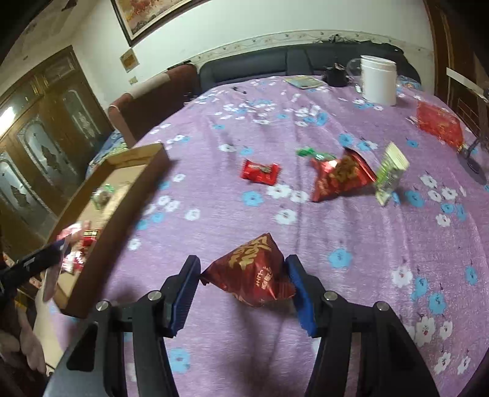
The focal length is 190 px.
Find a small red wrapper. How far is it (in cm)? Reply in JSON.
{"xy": [260, 171], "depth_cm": 21.1}
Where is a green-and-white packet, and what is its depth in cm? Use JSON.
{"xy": [389, 174], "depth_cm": 12.7}
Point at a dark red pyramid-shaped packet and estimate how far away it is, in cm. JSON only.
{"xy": [250, 270], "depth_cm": 9.2}
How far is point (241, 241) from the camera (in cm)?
17.2
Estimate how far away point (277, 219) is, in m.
0.176
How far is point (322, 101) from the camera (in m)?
0.317
